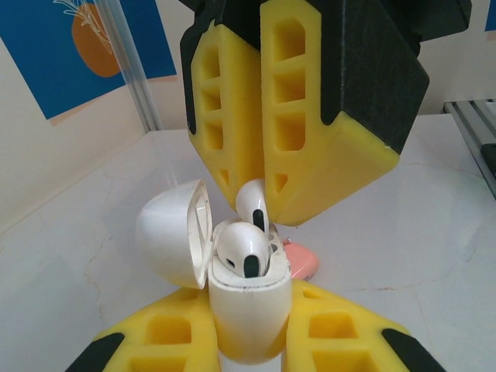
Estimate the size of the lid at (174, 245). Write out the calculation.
Physical size ~ 2.6 cm
Edge pixels: (174, 188), (174, 284)
Size in the image = 284 - 188 = 96 px
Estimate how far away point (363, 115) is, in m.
0.074
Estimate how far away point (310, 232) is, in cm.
36.2
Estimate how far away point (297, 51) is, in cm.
8.4
